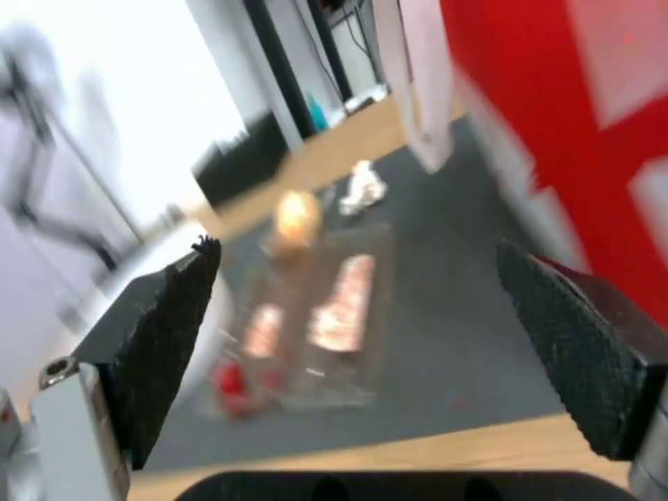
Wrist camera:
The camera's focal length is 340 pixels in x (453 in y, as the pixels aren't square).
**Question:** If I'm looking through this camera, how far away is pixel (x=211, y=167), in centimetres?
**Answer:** 80.8 centimeters

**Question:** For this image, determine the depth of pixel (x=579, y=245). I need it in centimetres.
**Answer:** 19.6 centimeters

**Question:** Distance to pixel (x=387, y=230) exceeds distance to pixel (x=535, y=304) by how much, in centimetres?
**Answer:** 34.2 centimeters

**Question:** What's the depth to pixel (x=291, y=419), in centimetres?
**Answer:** 33.4 centimeters

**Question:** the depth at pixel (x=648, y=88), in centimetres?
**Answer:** 12.8 centimeters

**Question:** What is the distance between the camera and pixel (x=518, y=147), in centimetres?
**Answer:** 19.4 centimeters

